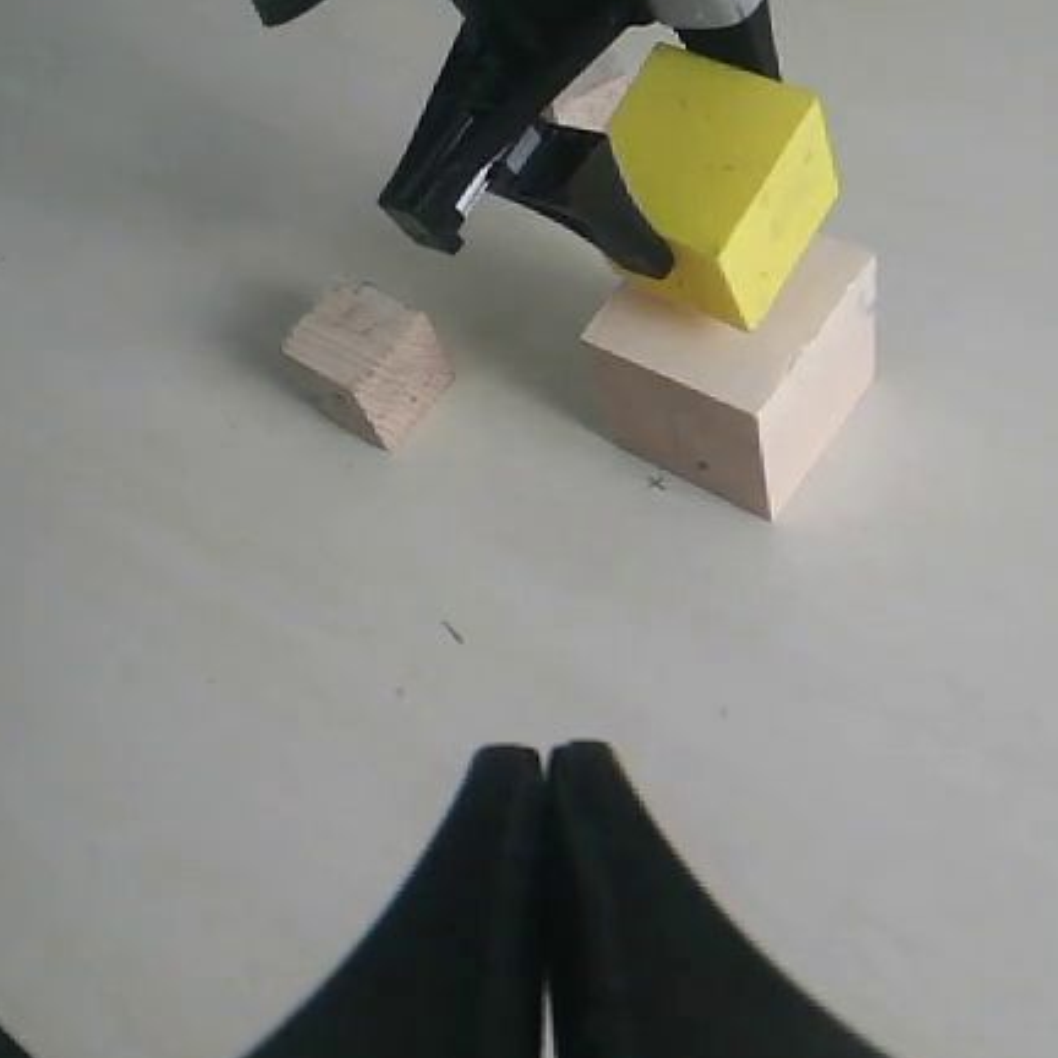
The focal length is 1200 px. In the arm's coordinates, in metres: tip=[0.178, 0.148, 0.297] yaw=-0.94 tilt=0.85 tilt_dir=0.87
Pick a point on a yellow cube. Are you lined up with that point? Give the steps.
Yellow cube: at (721, 148)
Going straight down, the gripper lands at: (770, 1022)
Offset right in the picture: about 0.014 m (as if seen from straight overhead; perspective puts the point's pixel left of the landing spot)
Offset up in the picture: about 0.243 m
Picture right, in the arm's axes = (cos(yaw), sin(yaw)) = (cos(-0.94), sin(-0.94)) = (0.590, -0.808)
Picture up, in the arm's axes = (-sin(yaw), cos(yaw)) = (0.808, 0.590)
Move = offset right * picture right + offset up * picture up = 0.014 * (0.590, -0.808) + 0.243 * (0.808, 0.590) = (0.205, 0.132) m
New position = tip + move = (0.178, 0.148) + (0.205, 0.132) = (0.383, 0.280) m
Distance to move = sqrt(0.205^2 + 0.132^2) = 0.244 m
Lined up (within 0.02 m)? 0.244 >= 0.02, so no
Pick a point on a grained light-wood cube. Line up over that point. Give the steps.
Grained light-wood cube: at (368, 361)
Going straight down, the gripper lands at: (770, 1022)
Offset right in the picture: about -0.146 m
Offset up in the picture: about 0.259 m
Picture right, in the arm's axes = (cos(yaw), sin(yaw)) = (cos(-0.94), sin(-0.94)) = (0.590, -0.808)
Picture up, in the arm's axes = (-sin(yaw), cos(yaw)) = (0.808, 0.590)
Move = offset right * picture right + offset up * picture up = -0.146 * (0.590, -0.808) + 0.259 * (0.808, 0.590) = (0.123, 0.271) m
New position = tip + move = (0.178, 0.148) + (0.123, 0.271) = (0.301, 0.419) m
Distance to move = sqrt(0.123^2 + 0.271^2) = 0.298 m
Already lined up (within 0.02 m)? 0.298 >= 0.02, so no
